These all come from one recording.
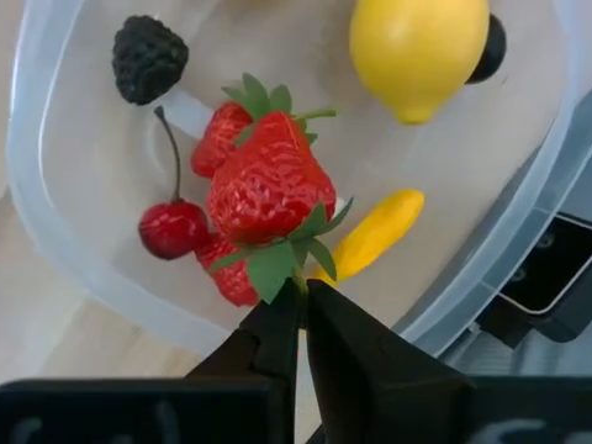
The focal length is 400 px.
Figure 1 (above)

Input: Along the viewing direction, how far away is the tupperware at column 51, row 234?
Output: About 6.3 inches
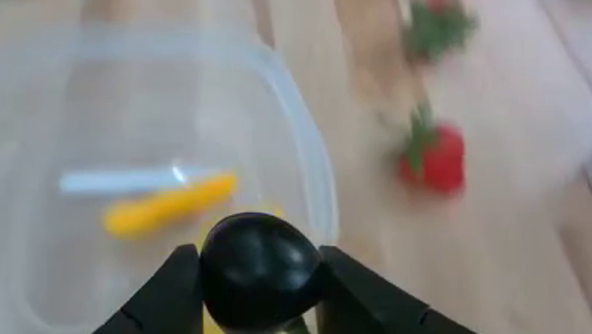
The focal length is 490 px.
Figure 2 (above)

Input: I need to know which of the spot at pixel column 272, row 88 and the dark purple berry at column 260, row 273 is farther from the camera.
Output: The spot at pixel column 272, row 88
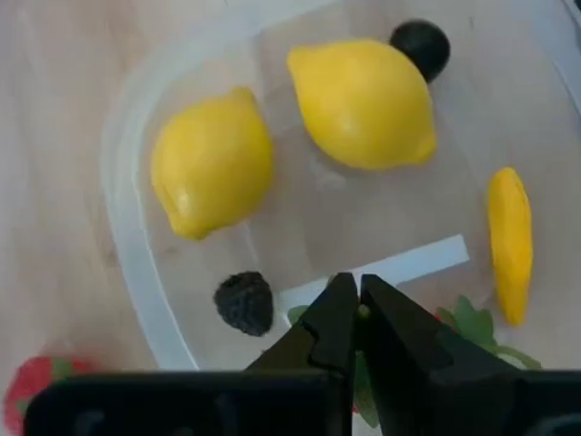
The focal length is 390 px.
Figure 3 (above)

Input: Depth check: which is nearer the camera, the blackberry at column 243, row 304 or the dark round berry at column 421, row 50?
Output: The dark round berry
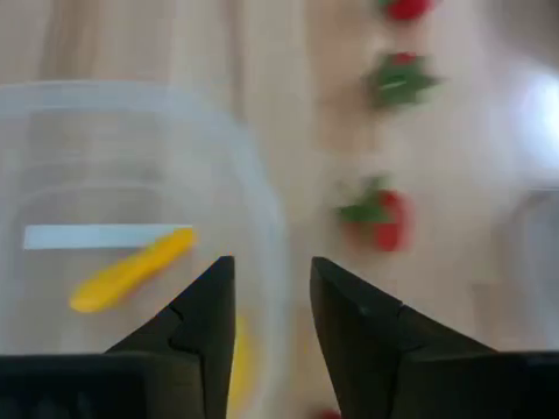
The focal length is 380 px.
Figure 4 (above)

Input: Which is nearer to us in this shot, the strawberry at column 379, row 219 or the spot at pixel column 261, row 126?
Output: The strawberry at column 379, row 219
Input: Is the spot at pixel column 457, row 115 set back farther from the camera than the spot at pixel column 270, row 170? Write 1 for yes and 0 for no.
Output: 1
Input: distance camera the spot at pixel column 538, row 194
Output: About 10.0 inches
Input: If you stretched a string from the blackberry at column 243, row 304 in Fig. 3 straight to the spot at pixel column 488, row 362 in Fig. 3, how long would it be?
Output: About 4.6 inches
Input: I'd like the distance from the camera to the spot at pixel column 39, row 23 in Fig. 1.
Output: About 5.4 inches
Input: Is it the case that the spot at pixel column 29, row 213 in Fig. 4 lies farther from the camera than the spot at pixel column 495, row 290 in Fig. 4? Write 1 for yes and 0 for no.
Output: 0
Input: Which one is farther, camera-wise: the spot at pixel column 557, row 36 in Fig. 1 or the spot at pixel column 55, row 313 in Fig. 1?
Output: The spot at pixel column 557, row 36 in Fig. 1
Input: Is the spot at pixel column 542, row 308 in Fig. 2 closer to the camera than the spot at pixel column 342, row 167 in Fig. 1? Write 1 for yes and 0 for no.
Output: 0
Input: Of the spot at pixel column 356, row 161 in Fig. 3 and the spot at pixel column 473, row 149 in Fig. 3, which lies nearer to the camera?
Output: The spot at pixel column 356, row 161 in Fig. 3
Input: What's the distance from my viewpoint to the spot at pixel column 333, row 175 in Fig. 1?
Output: About 7.5 inches
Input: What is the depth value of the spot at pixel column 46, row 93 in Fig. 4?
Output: About 8.1 inches
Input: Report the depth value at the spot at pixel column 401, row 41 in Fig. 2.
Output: About 12.8 inches
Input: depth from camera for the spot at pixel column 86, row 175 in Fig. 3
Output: About 7.5 inches
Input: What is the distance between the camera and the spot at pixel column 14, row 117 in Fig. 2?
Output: About 9.8 inches
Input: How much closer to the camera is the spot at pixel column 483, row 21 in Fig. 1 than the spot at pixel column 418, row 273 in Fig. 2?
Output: 4.3 inches
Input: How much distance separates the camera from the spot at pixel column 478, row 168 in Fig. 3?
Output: About 6.9 inches
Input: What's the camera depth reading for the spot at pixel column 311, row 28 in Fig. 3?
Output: About 7.1 inches
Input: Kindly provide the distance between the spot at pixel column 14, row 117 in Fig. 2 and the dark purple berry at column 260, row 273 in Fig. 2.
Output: About 8.6 inches
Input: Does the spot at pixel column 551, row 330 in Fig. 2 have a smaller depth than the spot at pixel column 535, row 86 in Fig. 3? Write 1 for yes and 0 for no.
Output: 0
